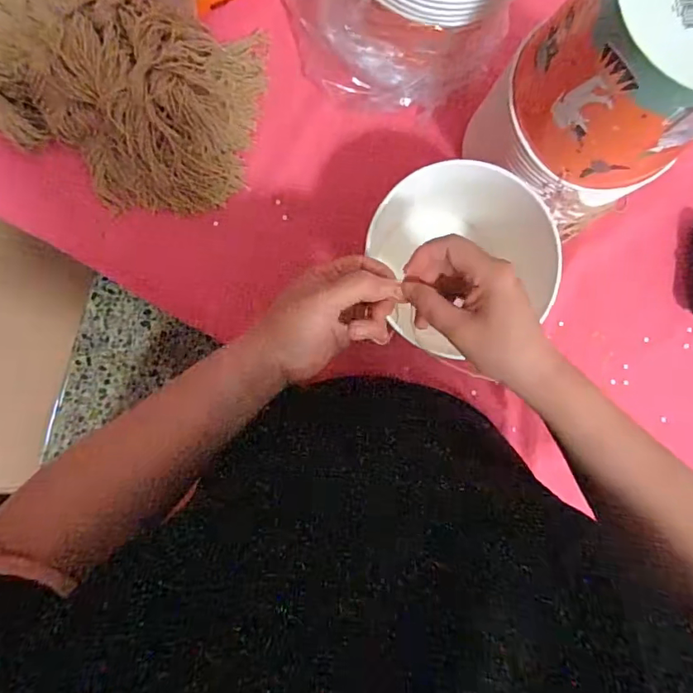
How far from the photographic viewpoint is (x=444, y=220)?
52.3cm

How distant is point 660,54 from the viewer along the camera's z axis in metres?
0.26

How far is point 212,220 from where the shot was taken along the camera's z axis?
1.739ft

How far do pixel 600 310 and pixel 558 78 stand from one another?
0.30 metres

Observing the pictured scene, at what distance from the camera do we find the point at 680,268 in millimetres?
537

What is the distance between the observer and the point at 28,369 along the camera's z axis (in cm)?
93.4

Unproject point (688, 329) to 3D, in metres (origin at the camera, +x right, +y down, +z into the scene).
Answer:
(0.378, -0.024, 0.540)

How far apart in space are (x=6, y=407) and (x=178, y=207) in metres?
0.64

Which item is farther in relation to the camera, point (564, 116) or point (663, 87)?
point (564, 116)

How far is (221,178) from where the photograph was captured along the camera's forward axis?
50.6 centimetres

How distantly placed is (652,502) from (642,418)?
0.804ft

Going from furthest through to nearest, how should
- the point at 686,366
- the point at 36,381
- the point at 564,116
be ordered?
the point at 36,381 → the point at 686,366 → the point at 564,116

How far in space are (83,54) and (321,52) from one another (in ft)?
0.75

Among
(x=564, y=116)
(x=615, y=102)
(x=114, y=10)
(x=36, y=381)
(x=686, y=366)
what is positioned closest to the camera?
(x=615, y=102)

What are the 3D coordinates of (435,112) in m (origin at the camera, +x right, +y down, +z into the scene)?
(0.099, -0.260, 0.513)

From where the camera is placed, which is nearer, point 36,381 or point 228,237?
point 228,237

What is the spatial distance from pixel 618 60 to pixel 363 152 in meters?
0.30

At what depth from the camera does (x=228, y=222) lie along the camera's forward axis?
0.53 meters

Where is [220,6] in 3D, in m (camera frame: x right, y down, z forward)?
(-0.132, -0.358, 0.478)

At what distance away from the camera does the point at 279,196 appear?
0.53 metres

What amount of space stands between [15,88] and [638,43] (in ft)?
1.76

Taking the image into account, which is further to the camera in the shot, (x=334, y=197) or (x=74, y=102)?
(x=334, y=197)

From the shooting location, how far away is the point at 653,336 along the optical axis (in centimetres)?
54.4
